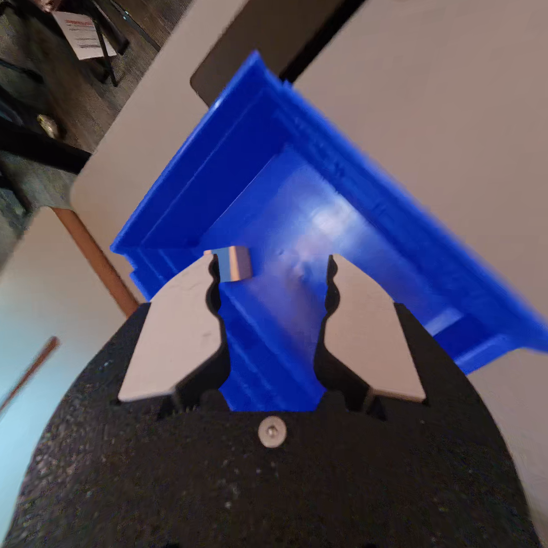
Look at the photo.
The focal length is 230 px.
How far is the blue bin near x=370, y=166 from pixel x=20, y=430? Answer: Roughly 74.2 cm
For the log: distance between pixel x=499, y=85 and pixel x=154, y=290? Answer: Roughly 37.0 cm
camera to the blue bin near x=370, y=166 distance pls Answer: Roughly 15.1 cm
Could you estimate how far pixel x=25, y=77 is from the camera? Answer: Roughly 141.2 cm
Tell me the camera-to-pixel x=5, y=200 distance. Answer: Roughly 160.6 cm
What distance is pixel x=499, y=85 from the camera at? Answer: Roughly 20.7 cm
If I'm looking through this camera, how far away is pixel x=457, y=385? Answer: Roughly 6.2 cm
